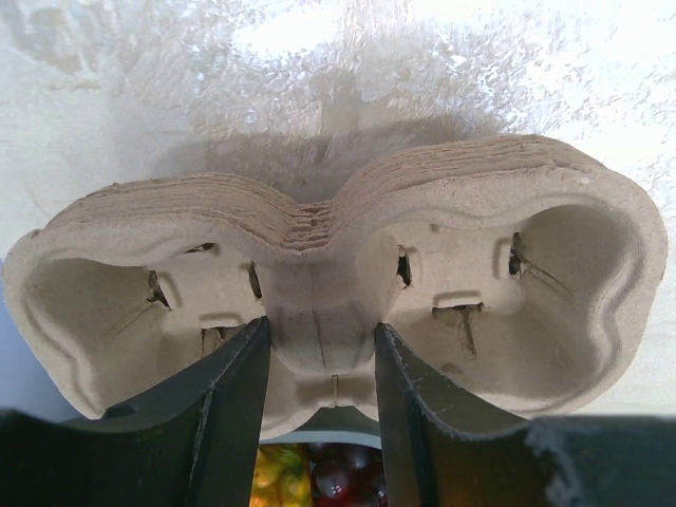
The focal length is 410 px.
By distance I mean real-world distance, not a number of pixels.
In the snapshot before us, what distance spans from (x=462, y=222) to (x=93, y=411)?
15.3 cm

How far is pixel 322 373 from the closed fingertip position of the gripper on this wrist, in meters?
0.02

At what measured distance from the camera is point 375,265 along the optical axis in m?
0.15

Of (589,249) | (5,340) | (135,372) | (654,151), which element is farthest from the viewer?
(5,340)

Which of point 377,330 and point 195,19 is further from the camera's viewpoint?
point 195,19

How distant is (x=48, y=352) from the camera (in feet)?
0.48

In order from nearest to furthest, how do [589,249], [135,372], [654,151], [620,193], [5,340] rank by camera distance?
[620,193]
[589,249]
[135,372]
[654,151]
[5,340]

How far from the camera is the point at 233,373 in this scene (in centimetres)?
9.2

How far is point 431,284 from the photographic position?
0.564 feet

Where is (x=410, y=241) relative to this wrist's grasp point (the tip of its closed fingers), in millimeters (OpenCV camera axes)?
(34, -30, 12)

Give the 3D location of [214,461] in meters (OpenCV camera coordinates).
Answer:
(-0.023, 0.036, 0.073)

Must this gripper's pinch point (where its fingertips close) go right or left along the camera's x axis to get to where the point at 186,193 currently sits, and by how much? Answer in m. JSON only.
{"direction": "left", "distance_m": 0.044}

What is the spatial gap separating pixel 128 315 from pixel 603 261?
0.580ft

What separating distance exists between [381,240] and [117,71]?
0.471 ft

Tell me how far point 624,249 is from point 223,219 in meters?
0.12

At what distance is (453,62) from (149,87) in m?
0.14

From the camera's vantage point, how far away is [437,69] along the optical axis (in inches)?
6.99

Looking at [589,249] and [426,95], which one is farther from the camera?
[426,95]

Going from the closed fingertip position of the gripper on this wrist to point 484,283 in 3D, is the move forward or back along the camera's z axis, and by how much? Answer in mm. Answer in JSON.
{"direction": "forward", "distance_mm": 23}

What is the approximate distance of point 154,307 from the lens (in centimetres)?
17.7

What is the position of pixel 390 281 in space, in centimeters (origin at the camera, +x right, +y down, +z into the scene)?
(1.8, 1.0, 16.1)

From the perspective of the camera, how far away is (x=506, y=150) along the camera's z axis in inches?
4.92

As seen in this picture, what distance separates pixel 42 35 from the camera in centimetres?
17.8

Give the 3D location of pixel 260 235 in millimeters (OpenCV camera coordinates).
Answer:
(-26, -7, 127)

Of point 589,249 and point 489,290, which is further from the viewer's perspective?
point 489,290

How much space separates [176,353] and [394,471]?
0.13 meters

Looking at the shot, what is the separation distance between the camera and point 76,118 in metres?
0.20
